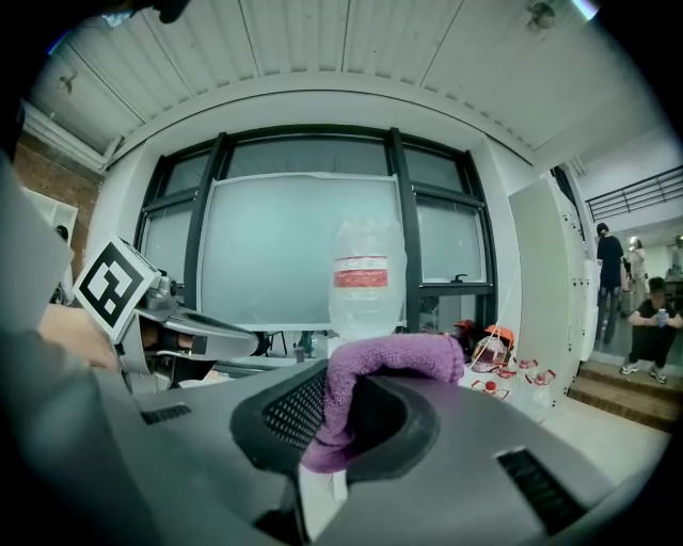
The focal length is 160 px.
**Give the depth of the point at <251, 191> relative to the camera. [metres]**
Estimated at 1.109 m.

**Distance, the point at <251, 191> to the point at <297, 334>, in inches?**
46.9 in or so.

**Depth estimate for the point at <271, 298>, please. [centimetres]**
108.4 cm.

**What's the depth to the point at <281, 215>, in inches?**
Approximately 44.1 in.

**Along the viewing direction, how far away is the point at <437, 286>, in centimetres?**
Close to 111.1 cm.

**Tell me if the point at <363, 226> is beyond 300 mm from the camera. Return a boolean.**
true

